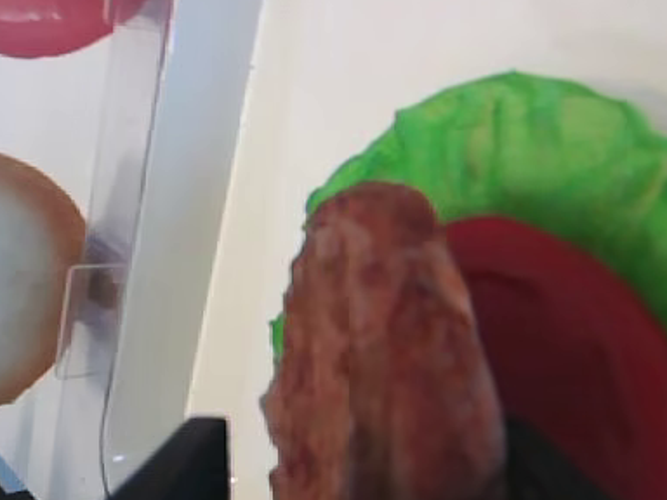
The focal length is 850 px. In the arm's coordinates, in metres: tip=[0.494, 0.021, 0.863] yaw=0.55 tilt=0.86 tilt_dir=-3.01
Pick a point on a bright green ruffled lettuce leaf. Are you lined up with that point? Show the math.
Bright green ruffled lettuce leaf: pixel (554, 155)
Going straight down, the gripper lands at: (612, 408)
Gap right in the picture ≈ 0.000 m
Gap up in the picture ≈ 0.049 m
Picture right, in the arm's axes = (cos(yaw), sin(yaw)) = (cos(0.55), sin(0.55)) = (0.853, 0.523)
Picture up, in the arm's axes = (-sin(yaw), cos(yaw)) = (-0.523, 0.853)
Move = gap right × picture right + gap up × picture up = 0.000 × (0.853, 0.523) + 0.049 × (-0.523, 0.853) = (-0.026, 0.042) m
New position = tip + move = (0.494, 0.021) + (-0.026, 0.042) = (0.468, 0.063) m
Length of the move = √((-0.026)² + 0.042²) = 0.049 m
Lined up (within 0.02 m)? 0.049 ≥ 0.02, so no
